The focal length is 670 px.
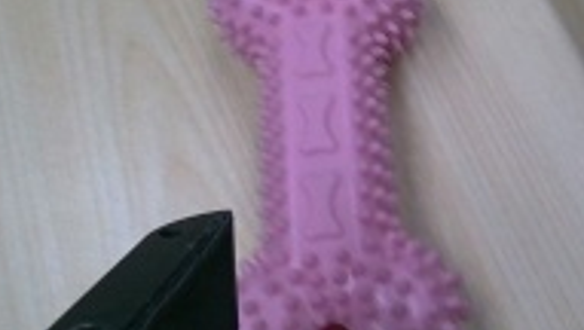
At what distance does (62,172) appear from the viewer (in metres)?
0.20

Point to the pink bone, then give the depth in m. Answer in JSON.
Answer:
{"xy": [331, 194], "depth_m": 0.150}

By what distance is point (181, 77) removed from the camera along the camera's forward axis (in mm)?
203

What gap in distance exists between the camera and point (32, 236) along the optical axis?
7.55 inches

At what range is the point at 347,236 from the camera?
0.14 meters

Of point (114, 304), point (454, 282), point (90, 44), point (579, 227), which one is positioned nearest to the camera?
point (114, 304)

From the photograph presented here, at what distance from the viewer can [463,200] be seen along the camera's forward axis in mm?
172

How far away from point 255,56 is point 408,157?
0.158 feet

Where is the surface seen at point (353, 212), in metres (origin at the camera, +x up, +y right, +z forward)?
(-0.011, 0.014, 0.148)

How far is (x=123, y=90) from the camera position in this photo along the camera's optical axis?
20.5 centimetres

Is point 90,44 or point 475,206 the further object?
point 90,44

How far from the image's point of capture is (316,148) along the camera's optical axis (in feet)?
0.51

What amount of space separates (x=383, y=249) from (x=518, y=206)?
0.154 ft

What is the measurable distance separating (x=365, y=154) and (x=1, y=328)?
10.5 cm

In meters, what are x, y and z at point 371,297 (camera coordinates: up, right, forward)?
(-0.028, 0.017, 0.138)

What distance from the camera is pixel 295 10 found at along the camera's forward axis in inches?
6.76

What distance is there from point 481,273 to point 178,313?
0.10 m

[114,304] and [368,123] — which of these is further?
[368,123]
